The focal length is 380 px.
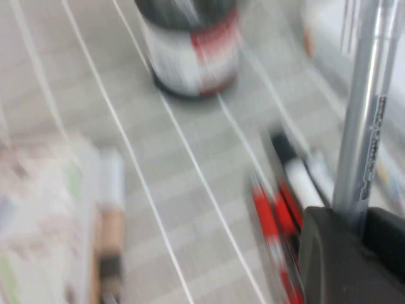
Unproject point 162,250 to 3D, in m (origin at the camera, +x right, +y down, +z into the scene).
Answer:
(-0.029, 0.075, 0.309)

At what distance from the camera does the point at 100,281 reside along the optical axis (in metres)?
0.291

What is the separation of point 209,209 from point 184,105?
0.360 feet

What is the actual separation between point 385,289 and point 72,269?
0.808 ft

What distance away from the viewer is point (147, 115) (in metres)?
0.370

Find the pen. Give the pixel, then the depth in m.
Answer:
(363, 113), 0.092 m

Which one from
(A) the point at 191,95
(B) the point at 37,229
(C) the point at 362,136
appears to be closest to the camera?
(C) the point at 362,136

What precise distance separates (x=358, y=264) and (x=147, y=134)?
11.67 inches

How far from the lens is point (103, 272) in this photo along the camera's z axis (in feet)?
0.966

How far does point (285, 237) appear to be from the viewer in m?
0.307

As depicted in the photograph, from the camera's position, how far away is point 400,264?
8.8cm

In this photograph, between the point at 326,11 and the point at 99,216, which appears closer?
the point at 99,216

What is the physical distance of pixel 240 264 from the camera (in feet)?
0.994

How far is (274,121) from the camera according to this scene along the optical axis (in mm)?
364

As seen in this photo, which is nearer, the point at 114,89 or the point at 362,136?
the point at 362,136

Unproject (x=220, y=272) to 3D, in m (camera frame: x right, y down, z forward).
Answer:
(0.018, 0.090, 0.300)

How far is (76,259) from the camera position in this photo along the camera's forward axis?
277 millimetres

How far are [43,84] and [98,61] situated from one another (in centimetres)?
6.0
